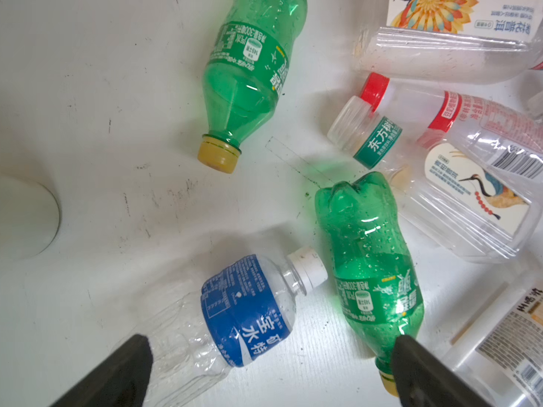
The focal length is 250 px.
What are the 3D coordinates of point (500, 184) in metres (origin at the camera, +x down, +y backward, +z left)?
(-0.013, -0.180, -0.167)

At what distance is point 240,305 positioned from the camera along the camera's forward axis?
163mm

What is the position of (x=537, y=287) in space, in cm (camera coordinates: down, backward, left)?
(6.7, -20.7, -22.5)

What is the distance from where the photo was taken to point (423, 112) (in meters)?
0.207

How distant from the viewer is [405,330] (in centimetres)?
17.6

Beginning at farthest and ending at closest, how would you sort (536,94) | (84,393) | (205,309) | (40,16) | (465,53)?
1. (536,94)
2. (40,16)
3. (465,53)
4. (205,309)
5. (84,393)

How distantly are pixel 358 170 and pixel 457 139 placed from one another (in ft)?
0.260

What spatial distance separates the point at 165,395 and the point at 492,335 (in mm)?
255

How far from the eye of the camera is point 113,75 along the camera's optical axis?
22.4 cm

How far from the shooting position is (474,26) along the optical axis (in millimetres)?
186

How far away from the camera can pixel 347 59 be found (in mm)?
243

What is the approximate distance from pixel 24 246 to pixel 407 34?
0.328 meters

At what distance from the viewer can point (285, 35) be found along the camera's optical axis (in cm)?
18.9

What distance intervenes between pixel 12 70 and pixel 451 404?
350 millimetres

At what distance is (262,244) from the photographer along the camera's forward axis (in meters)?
0.225

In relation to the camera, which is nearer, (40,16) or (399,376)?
(399,376)

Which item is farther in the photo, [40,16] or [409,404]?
[40,16]

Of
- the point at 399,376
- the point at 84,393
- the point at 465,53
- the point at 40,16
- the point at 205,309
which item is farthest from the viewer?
the point at 40,16

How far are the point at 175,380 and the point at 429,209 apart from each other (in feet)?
0.696

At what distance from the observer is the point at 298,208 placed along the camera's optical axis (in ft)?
0.754

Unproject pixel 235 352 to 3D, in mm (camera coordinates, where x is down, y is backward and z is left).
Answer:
(93, -162, 24)

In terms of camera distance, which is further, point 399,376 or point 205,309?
point 205,309

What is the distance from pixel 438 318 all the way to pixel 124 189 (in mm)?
312
